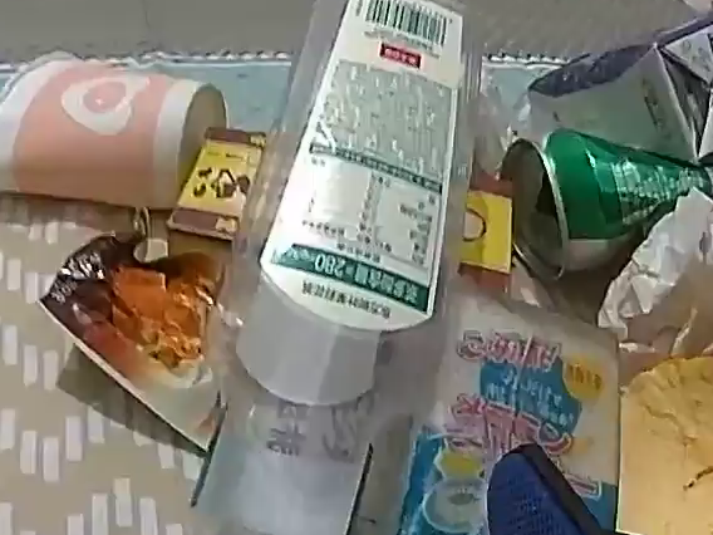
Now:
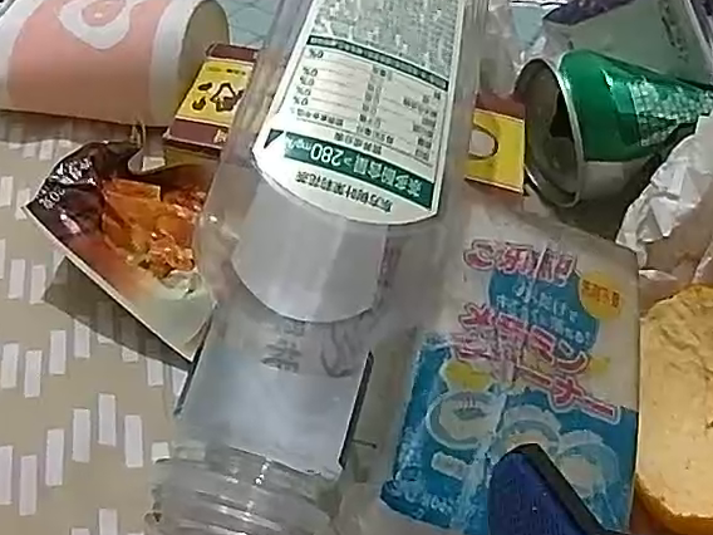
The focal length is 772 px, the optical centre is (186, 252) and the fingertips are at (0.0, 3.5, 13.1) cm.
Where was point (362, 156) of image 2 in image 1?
[362, 265]
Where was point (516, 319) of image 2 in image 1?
[504, 407]
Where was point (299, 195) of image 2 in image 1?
[304, 305]
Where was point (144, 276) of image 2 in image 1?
[155, 366]
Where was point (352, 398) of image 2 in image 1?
[354, 486]
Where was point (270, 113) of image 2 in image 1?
[276, 222]
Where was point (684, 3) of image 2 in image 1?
[666, 83]
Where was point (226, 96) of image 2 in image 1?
[225, 182]
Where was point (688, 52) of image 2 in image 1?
[669, 130]
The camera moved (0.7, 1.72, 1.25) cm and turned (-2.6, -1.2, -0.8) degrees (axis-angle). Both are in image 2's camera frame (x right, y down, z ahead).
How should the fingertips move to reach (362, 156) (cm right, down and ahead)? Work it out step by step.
In image 1: (362, 265)
Lens distortion: small
With the camera's turn undone = (362, 265) rotated by (2.6, 1.2, 0.8) degrees = (379, 233)
Parallax in y = 233 − 156 = 77 px
Pixels from centre = 233 − 252 = -19 px
Depth = (focal length × move down − pixels from centre × move ahead) ÷ parallax = (772 × 1.72 − (-19) × 1.25) ÷ 77 = (1327.84 − (-23.75)) ÷ 77 = 1351.59 ÷ 77 = 17.6 cm
Right of the camera = (x − centre x) × depth ÷ focal length = (362 − 186) × 17.6 ÷ 772 = 4.0 cm
Down from the camera = (y − centre y) × depth ÷ focal length = (156 − 252) × 17.6 ÷ 772 = -2.2 cm
Offset = (right, down, depth) − fingertips = (4.0, -2.2, 17.6) − (0.0, 3.5, 13.1) = (4.0, -5.7, 4.5) cm
Would closing now pinch that exact spot? no
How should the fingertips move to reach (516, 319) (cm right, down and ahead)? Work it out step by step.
In image 1: (504, 407)
Lens distortion: too large to triangulate
Estimated depth ≈ 17.8 cm
Right of the camera ≈ 8.2 cm
Down from the camera ≈ 1.7 cm
Offset = (right, down, depth) − fingertips = (8.2, 1.7, 17.8) − (0.0, 3.5, 13.1) = (8.2, -1.8, 4.7) cm
Would closing now pinch that exact spot? no
